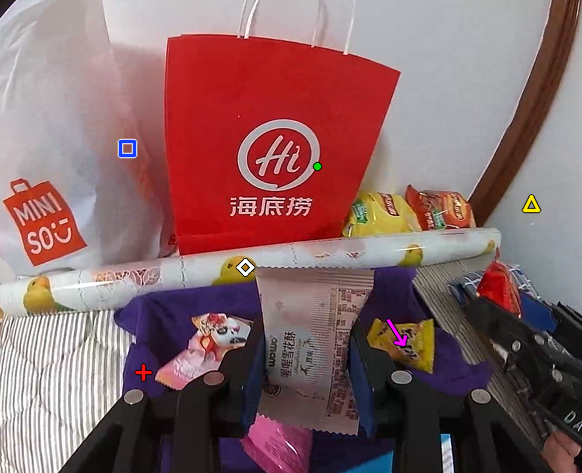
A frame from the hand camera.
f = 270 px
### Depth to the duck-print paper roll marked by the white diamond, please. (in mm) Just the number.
280

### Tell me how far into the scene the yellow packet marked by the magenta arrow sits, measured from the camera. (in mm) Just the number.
241

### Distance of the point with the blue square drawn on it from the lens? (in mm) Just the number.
231

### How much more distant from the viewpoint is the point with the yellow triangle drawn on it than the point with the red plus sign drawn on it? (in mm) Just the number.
270

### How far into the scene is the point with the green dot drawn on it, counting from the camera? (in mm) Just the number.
288

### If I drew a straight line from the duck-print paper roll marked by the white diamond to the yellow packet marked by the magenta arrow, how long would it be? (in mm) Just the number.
183

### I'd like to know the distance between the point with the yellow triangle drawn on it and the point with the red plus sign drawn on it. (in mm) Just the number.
784

